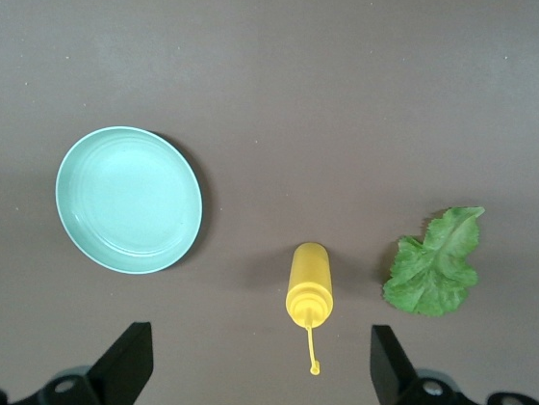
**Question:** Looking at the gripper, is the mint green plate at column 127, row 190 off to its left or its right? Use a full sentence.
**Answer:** The mint green plate at column 127, row 190 is positioned to the gripper's left.

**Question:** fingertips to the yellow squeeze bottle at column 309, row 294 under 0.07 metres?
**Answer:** no

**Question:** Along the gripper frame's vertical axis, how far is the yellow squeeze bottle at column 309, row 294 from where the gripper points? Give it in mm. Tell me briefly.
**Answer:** Move the gripper 38 millimetres down.

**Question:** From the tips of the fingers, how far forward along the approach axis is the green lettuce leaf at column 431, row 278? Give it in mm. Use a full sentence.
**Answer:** Projected onto the approach axis, the distance from the fingertips to the green lettuce leaf at column 431, row 278 comes to 317 millimetres.

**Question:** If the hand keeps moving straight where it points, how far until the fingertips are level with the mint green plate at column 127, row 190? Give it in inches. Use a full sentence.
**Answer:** The forward offset of the mint green plate at column 127, row 190 from the gripper's fingertips along the approach axis is 13.6 inches.

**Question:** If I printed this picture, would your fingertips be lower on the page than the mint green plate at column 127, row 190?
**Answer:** Yes.

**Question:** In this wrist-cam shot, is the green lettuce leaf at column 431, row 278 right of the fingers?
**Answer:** yes

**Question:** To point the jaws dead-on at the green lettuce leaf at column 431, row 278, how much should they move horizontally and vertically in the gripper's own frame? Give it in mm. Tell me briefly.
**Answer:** Move the gripper 202 millimetres right and 84 millimetres down.

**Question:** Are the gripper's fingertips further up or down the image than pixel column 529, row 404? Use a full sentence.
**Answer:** The gripper's fingertips are further up in the image.

